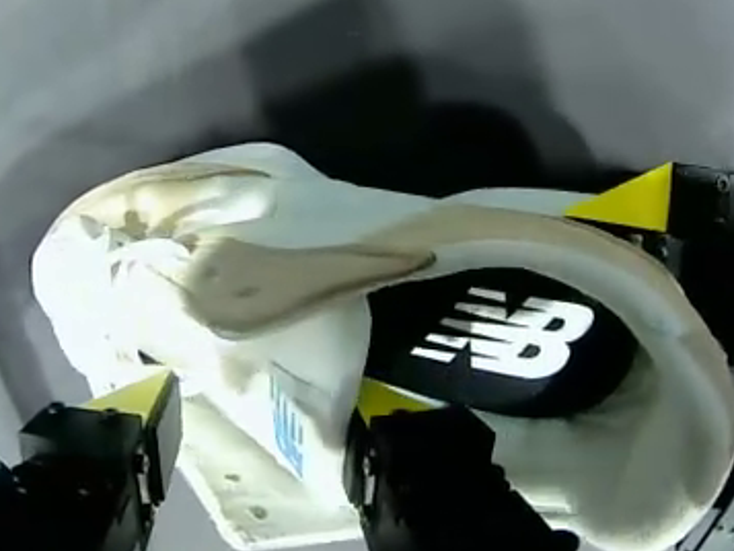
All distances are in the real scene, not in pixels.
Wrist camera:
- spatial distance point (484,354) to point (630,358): 5.4 centimeters.
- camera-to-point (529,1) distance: 14.1 centimeters.
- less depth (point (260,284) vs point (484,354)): Point (260,284).
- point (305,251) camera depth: 9.6 centimeters.
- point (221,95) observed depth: 18.3 centimeters.
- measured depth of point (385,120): 17.0 centimeters.
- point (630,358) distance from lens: 12.9 centimeters.
